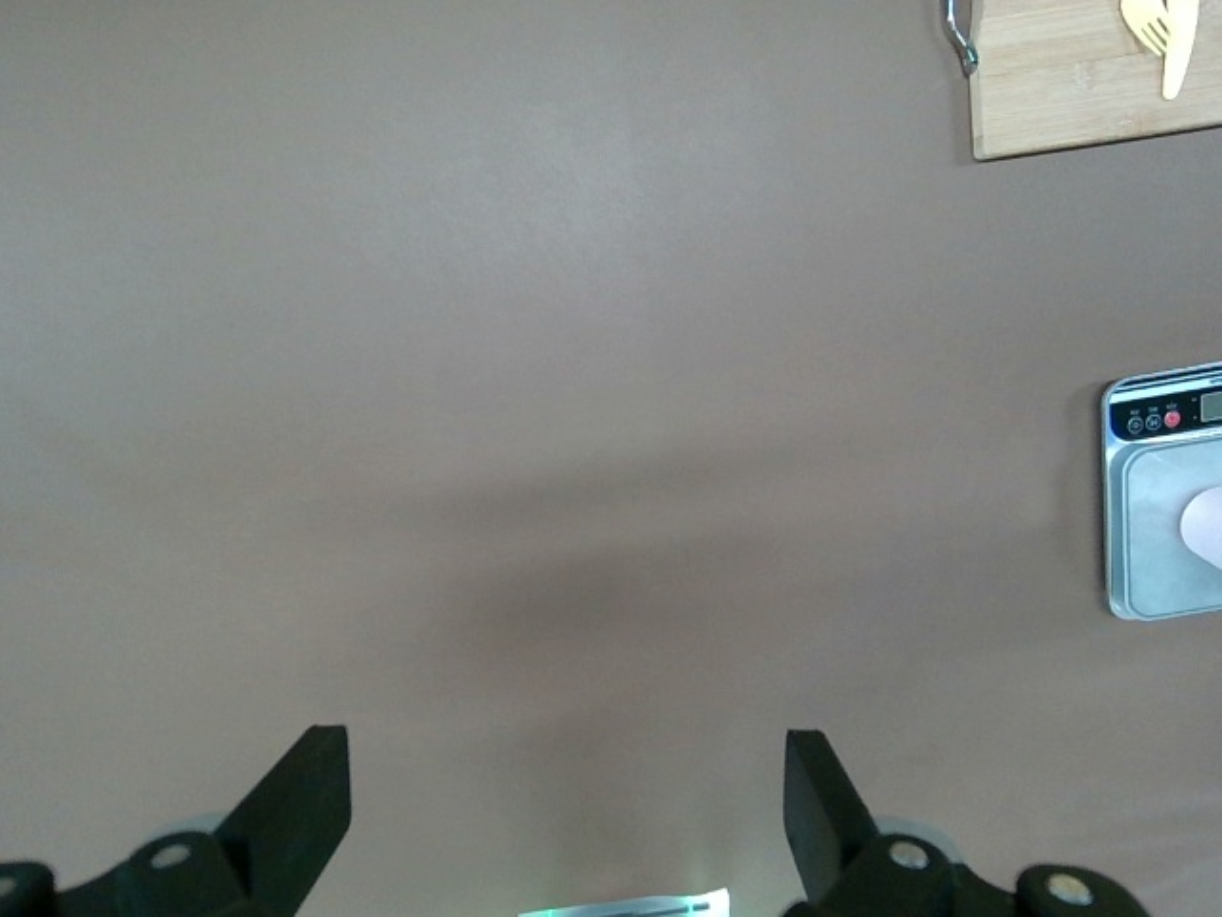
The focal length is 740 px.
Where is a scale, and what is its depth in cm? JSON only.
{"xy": [1165, 415], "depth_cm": 57.0}
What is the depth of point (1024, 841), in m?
0.667
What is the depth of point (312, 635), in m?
0.606
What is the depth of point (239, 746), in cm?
62.4
